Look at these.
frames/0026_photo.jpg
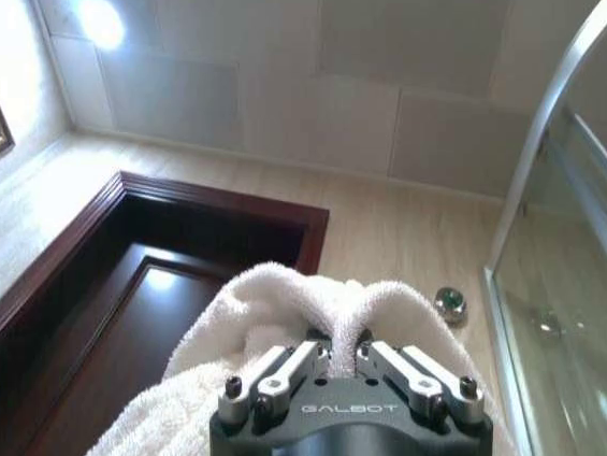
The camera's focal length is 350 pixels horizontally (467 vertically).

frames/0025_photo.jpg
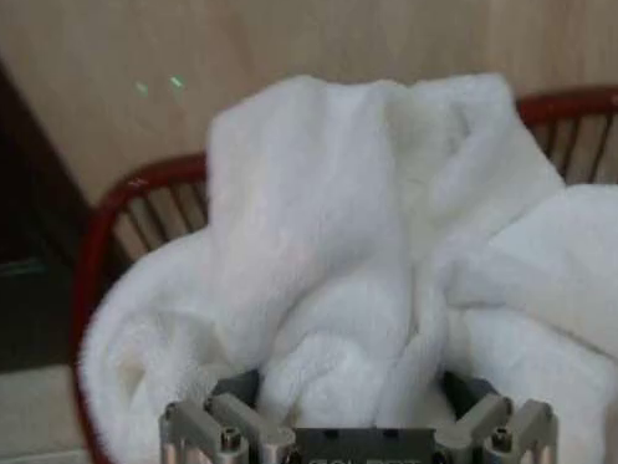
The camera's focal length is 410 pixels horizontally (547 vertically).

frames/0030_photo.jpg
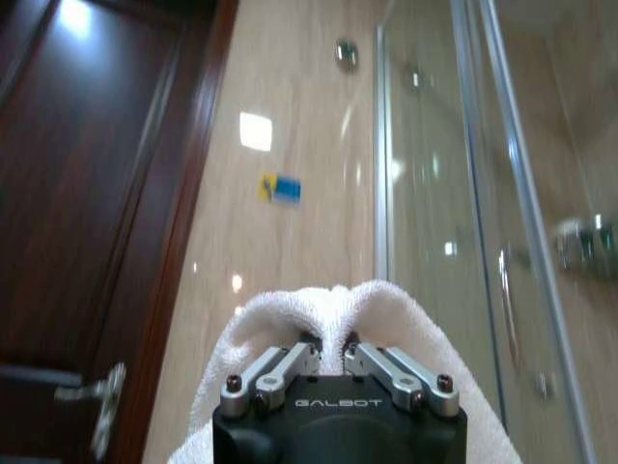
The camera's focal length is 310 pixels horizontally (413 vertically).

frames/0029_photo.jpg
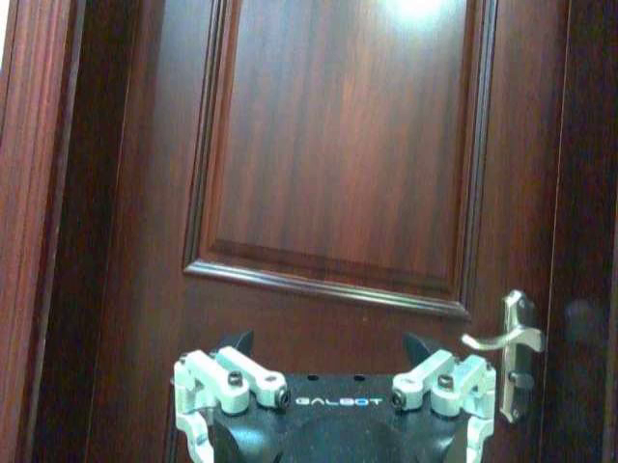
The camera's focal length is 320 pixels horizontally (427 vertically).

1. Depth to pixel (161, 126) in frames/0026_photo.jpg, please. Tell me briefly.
1.56 m.
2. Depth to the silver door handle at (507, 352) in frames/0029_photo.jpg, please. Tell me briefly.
Depth: 0.44 m.
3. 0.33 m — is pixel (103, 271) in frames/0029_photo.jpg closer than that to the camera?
No.
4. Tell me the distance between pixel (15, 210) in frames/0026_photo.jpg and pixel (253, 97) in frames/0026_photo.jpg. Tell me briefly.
Around 0.89 m.
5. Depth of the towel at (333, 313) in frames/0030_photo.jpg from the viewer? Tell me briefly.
That's 0.19 m.
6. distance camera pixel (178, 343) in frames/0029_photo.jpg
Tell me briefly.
The camera is 0.45 m from pixel (178, 343) in frames/0029_photo.jpg.
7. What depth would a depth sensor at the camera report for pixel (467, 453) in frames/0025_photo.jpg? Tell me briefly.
Estimated at 0.13 m.
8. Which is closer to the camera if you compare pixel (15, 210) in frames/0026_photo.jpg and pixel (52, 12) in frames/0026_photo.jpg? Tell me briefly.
Pixel (15, 210) in frames/0026_photo.jpg, I think.
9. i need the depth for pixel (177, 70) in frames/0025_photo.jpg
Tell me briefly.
0.27 m.
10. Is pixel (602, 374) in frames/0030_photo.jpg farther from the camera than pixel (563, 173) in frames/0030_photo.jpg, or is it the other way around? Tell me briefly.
Pixel (563, 173) in frames/0030_photo.jpg sits farther back.
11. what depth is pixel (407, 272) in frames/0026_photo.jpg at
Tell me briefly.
Approximately 1.06 m.
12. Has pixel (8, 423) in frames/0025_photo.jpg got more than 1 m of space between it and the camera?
No.
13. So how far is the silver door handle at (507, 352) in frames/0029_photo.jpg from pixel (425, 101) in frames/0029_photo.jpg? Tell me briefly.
approx 0.30 m
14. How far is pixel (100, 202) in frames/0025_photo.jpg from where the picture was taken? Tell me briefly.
I'd say 0.31 m.
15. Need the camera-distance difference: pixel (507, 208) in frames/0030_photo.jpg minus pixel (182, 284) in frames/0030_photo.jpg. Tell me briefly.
Close to -0.28 m.
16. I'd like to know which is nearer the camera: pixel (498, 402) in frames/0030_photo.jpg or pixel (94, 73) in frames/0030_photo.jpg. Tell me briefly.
Pixel (498, 402) in frames/0030_photo.jpg is in front.
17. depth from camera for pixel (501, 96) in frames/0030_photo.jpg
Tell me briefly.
It's 0.52 m away.
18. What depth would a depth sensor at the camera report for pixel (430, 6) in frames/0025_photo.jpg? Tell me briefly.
It's about 0.24 m away.
